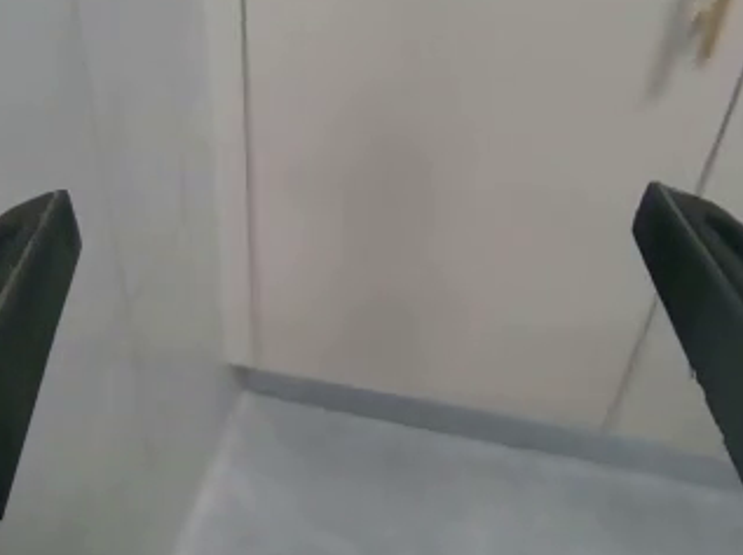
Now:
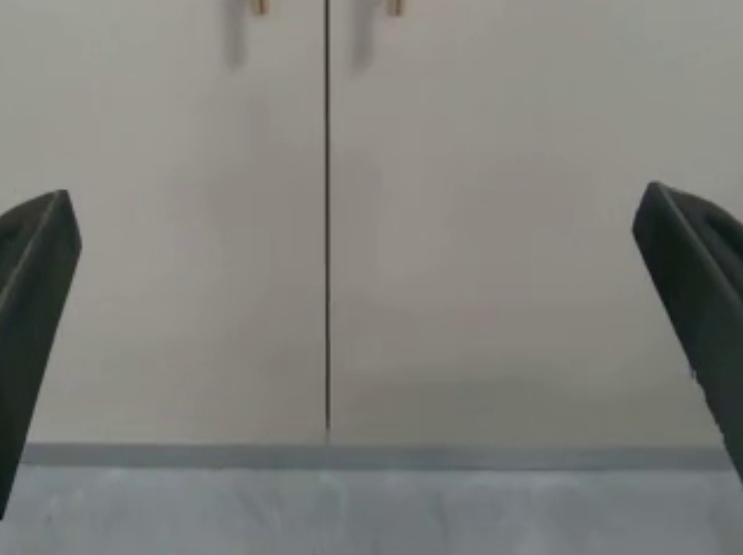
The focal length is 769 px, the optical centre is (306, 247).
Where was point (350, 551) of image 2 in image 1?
[607, 529]
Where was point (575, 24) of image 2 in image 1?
out of view
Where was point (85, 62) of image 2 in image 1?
[528, 77]
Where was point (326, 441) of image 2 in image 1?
[606, 427]
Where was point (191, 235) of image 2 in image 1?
[559, 229]
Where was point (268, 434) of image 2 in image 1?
[556, 411]
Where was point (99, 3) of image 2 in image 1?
[559, 33]
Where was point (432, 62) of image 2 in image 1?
out of view
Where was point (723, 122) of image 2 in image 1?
out of view
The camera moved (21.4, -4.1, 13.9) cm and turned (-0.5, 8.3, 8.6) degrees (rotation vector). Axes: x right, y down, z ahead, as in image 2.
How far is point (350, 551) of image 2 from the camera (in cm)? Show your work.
Same point in image 1: (607, 529)
Lens distortion: small
Corrected for the turn = (607, 529) rotated by (0.5, -8.3, -8.6) degrees = (520, 471)
Shift in x = 520 − 350 = 170 px
Pixels from centre = 520 − 306 = 214 px
Depth = (focal length × move right − pixels from centre × move ahead) ÷ shift = (769 × 21.4 − 214 × 13.9) ÷ 170 = (16456.6 − 2974.6) ÷ 170 = 13482 ÷ 170 = 79.3 cm
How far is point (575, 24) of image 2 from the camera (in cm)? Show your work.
Same point in image 1: out of view, so can't triangulate
Estimated depth ≈ 48.3 cm
